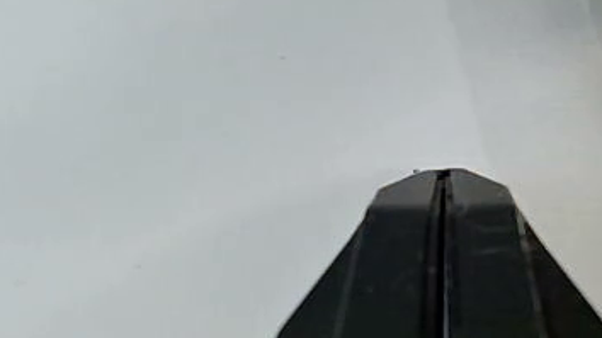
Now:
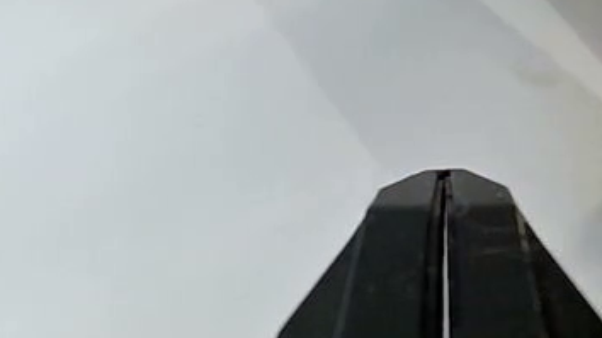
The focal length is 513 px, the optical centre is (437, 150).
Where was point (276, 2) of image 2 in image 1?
out of view
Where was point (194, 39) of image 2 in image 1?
out of view
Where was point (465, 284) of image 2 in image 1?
on the gripper
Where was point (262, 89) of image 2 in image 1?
out of view
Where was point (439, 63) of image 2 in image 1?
out of view
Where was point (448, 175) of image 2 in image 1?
on the gripper
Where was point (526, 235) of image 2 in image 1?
on the gripper
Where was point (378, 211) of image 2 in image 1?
on the gripper
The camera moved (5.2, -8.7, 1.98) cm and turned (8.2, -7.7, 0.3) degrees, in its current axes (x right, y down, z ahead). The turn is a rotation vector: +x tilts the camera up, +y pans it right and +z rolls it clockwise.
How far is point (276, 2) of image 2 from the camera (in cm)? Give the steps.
In image 1: out of view, so can't triangulate
Depth ≈ 16.1 cm
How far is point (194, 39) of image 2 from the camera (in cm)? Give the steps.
In image 1: out of view, so can't triangulate
Depth ≈ 16.4 cm
